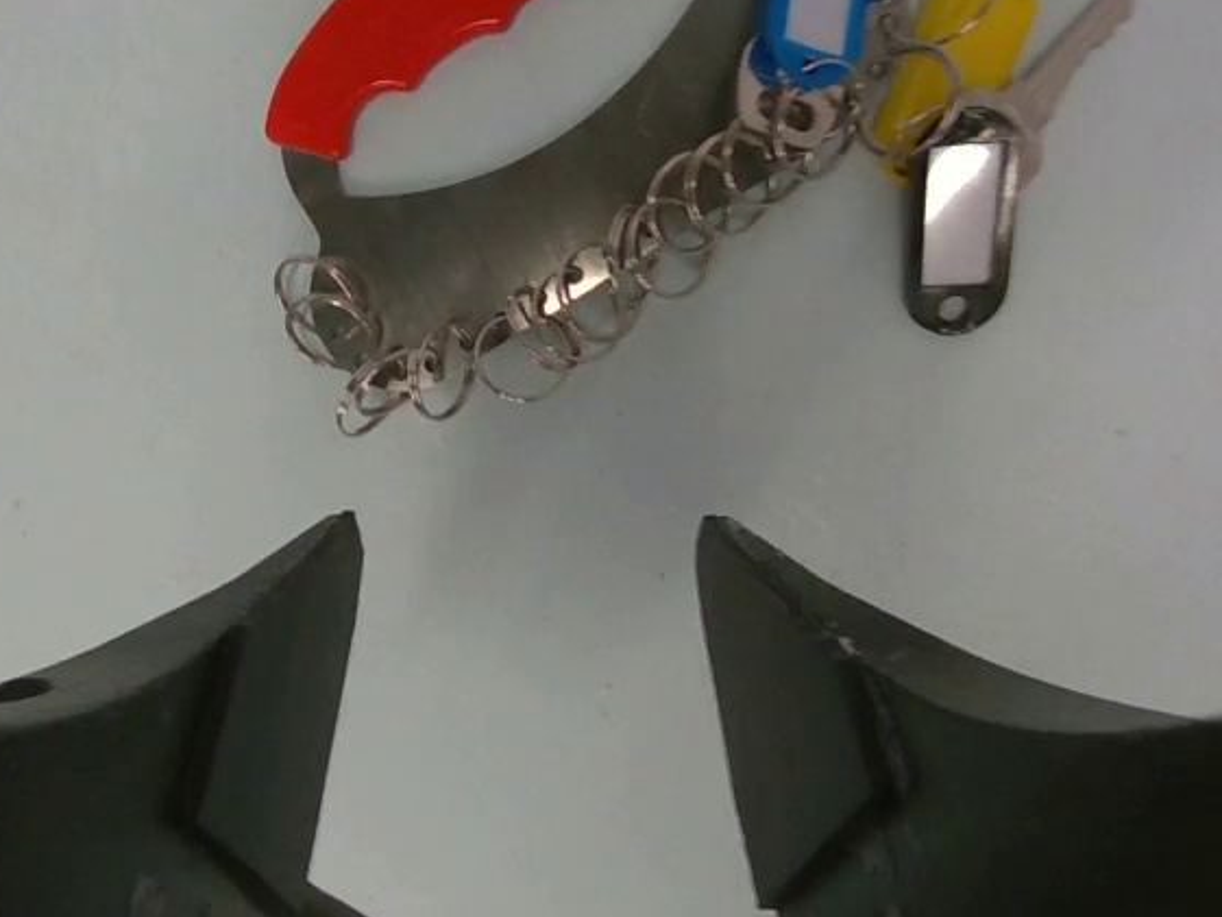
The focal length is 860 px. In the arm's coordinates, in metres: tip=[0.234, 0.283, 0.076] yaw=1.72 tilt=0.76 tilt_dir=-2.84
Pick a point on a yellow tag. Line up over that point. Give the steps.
Yellow tag: at (987, 53)
Spot straight below the gripper: (567, 472)
Error right in the image ≈ 0.091 m
Error up in the image ≈ 0.095 m
Image right, in the arm's axes = (cos(yaw), sin(yaw)) = (cos(1.72), sin(1.72)) = (-0.149, 0.989)
Image up, in the arm's axes = (-sin(yaw), cos(yaw)) = (-0.989, -0.149)
Move = error right × image right + error up × image up = 0.091 × (-0.149, 0.989) + 0.095 × (-0.989, -0.149) = (-0.108, 0.076) m
Target = tip + move = (0.234, 0.283) + (-0.108, 0.076) = (0.126, 0.359) m
Distance to move = √((-0.108)² + 0.076²) = 0.132 m
Lined up to begin with (within 0.02 m)? 0.132 ≥ 0.02, so no
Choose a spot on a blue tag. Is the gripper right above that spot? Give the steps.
Blue tag: at (813, 29)
Spot straight below the gripper: (567, 472)
Error right in the image ≈ 0.053 m
Error up in the image ≈ 0.098 m
Image right, in the arm's axes = (cos(yaw), sin(yaw)) = (cos(1.72), sin(1.72)) = (-0.149, 0.989)
Image up, in the arm's axes = (-sin(yaw), cos(yaw)) = (-0.989, -0.149)
Move = error right × image right + error up × image up = 0.053 × (-0.149, 0.989) + 0.098 × (-0.989, -0.149) = (-0.105, 0.038) m
Target = tip + move = (0.234, 0.283) + (-0.105, 0.038) = (0.129, 0.321) m
Distance to move = √((-0.105)² + 0.038²) = 0.112 m
Lined up (within 0.02 m)? 0.112 ≥ 0.02, so no
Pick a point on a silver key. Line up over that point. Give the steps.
Silver key: at (1031, 101)
Spot straight below the gripper: (567, 472)
Error right in the image ≈ 0.102 m
Error up in the image ≈ 0.084 m
Image right, in the arm's axes = (cos(yaw), sin(yaw)) = (cos(1.72), sin(1.72)) = (-0.149, 0.989)
Image up, in the arm's axes = (-sin(yaw), cos(yaw)) = (-0.989, -0.149)
Move = error right × image right + error up × image up = 0.102 × (-0.149, 0.989) + 0.084 × (-0.989, -0.149) = (-0.098, 0.088) m
Target = tip + move = (0.234, 0.283) + (-0.098, 0.088) = (0.136, 0.371) m
Distance to move = √((-0.098)² + 0.088²) = 0.132 m
Lined up to begin with (within 0.02 m)? 0.132 ≥ 0.02, so no
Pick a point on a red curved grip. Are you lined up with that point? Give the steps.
Red curved grip: at (417, 7)
Spot straight below the gripper: (567, 472)
Error right in the image ≈ -0.033 m
Error up in the image ≈ 0.108 m
Image right, in the arm's axes = (cos(yaw), sin(yaw)) = (cos(1.72), sin(1.72)) = (-0.149, 0.989)
Image up, in the arm's axes = (-sin(yaw), cos(yaw)) = (-0.989, -0.149)
Move = error right × image right + error up × image up = -0.033 × (-0.149, 0.989) + 0.108 × (-0.989, -0.149) = (-0.102, -0.049) m
Target = tip + move = (0.234, 0.283) + (-0.102, -0.049) = (0.132, 0.234) m
Distance to move = √((-0.102)² + (-0.049)²) = 0.113 m
Lined up (within 0.02 m)? 0.113 ≥ 0.02, so no
